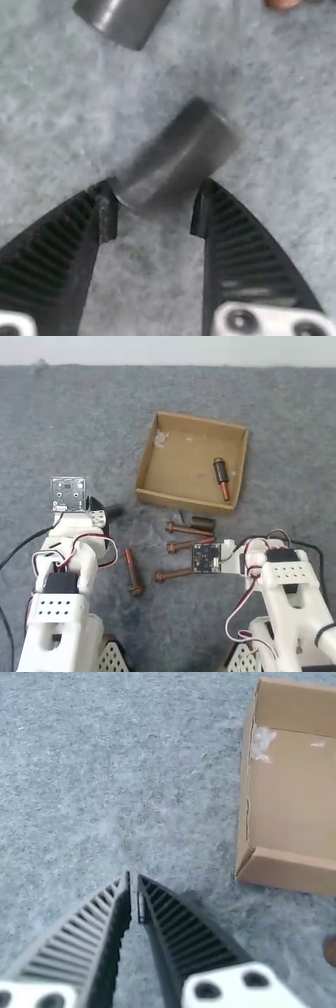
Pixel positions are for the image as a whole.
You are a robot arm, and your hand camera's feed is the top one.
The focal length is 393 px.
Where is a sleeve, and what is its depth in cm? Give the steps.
Location: (182, 149)
Edge pixels: (129, 209), (224, 117)
Size in the image = sqrt((224 - 129)^2 + (209 - 117)^2) = 132 px
Real size ≈ 3.5 cm
Depth = focal length * real size / size in the image = 393 * 3.5 / 132 = 10.4 cm
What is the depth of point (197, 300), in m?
0.152
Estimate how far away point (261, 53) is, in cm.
11.4
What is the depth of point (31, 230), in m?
0.099
